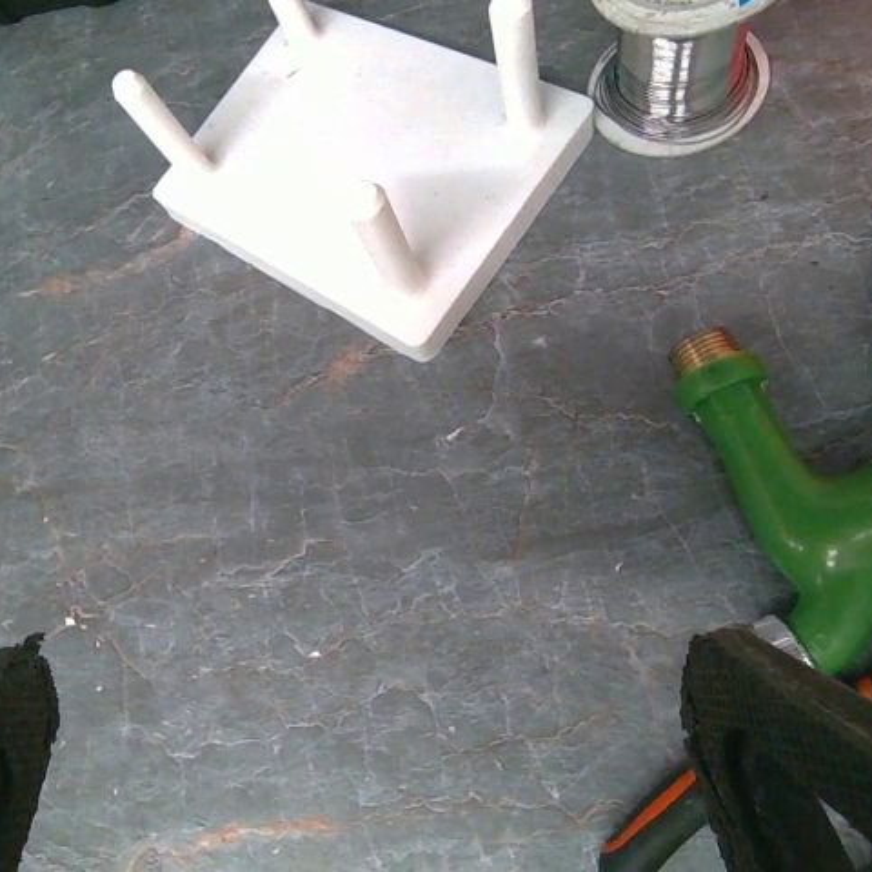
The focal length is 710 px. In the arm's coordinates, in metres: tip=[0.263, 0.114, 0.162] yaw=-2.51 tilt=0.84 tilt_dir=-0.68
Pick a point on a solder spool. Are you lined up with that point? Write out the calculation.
Solder spool: at (680, 82)
Going straight down, the gripper lands at: (484, 676)
Offset right in the picture ≈ 0.084 m
Offset up in the picture ≈ 0.195 m
Picture right, in the arm's axes = (cos(yaw), sin(yaw)) = (cos(-2.51), sin(-2.51)) = (-0.807, -0.590)
Picture up, in the arm's axes = (-sin(yaw), cos(yaw)) = (0.590, -0.807)
Move = offset right × picture right + offset up × picture up = 0.084 × (-0.807, -0.590) + 0.195 × (0.590, -0.807) = (0.047, -0.207) m
Goal = tip + move = (0.263, 0.114) + (0.047, -0.207) = (0.310, -0.093) m
Distance to move = √(0.047² + (-0.207)²) = 0.212 m
Lined up (within 0.02 m)? 0.212 ≥ 0.02, so no
